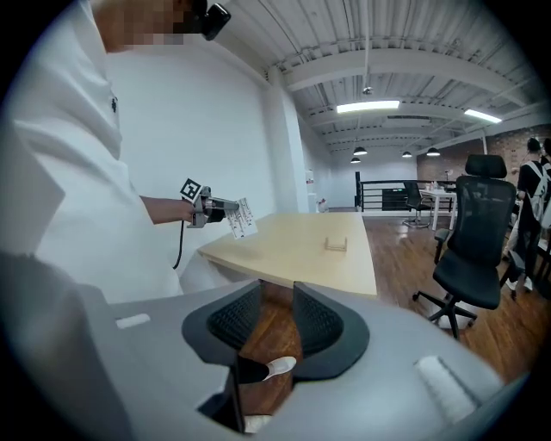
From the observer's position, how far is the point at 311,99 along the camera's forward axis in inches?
88.23

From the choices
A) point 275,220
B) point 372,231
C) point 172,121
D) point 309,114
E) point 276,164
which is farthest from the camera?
point 309,114

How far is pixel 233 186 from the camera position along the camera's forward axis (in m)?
1.127

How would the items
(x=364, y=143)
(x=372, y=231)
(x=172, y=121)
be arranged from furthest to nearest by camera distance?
(x=364, y=143) > (x=372, y=231) > (x=172, y=121)

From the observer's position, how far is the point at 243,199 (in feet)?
1.391

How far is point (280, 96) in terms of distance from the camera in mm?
1381

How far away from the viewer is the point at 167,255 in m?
0.650

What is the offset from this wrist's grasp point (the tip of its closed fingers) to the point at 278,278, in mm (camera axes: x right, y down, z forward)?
(10, 172, 354)

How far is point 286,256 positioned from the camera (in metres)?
0.595

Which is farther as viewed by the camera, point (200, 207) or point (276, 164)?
point (276, 164)

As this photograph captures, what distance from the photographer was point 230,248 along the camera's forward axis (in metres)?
0.766

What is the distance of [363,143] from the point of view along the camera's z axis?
4270 millimetres

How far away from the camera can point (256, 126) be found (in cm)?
137.6

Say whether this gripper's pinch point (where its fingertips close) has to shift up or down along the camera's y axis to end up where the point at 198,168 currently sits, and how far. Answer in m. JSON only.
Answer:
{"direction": "up", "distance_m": 0.418}

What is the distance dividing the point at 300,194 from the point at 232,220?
1.496m

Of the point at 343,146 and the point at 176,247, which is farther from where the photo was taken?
the point at 343,146

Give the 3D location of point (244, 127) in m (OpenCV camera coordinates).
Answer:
(-0.350, -0.966, 1.207)

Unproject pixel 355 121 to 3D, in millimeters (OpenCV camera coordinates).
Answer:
(2516, -3109, 3252)

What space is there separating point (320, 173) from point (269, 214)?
3.086 m

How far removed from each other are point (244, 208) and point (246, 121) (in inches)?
52.05

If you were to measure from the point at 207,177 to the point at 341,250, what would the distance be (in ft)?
3.303

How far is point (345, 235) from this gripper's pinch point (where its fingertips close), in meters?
0.702

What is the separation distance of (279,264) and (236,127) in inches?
51.68

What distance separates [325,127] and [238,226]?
16.526 feet

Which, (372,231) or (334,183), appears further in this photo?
(334,183)

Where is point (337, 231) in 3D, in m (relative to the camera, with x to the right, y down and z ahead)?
(0.375, 0.080, 0.768)

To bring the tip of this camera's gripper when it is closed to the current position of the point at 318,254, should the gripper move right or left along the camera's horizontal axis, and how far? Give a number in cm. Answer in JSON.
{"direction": "right", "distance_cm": 18.8}
